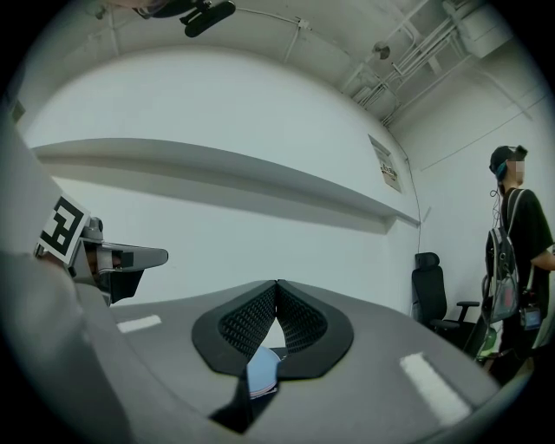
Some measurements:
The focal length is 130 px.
(1) how far away is the spot at pixel (319, 281) from the camera in this shot
Tell me briefly.
Solution: Roughly 0.578 m from the viewpoint.
(2) how far away is the spot at pixel (268, 212) from the camera in this shot
Tell me briefly.
Solution: Roughly 0.577 m from the viewpoint.
(3) how far away is the spot at pixel (294, 257) from the camera in this shot
Tell me briefly.
Solution: Roughly 0.565 m from the viewpoint.
(4) how far away is the spot at pixel (253, 172) from the camera in this shot
Tell me briefly.
Solution: Roughly 0.523 m from the viewpoint.
(5) how far away is the spot at pixel (315, 275) from the camera in this shot
Tell me briefly.
Solution: Roughly 0.579 m from the viewpoint.
(6) how far away is the spot at pixel (333, 258) from the camera in this shot
Tell me briefly.
Solution: Roughly 0.641 m from the viewpoint.
(7) The spot at pixel (234, 227) to the spot at pixel (268, 212), how far? Tell me briefly.
Solution: Close to 0.161 m.
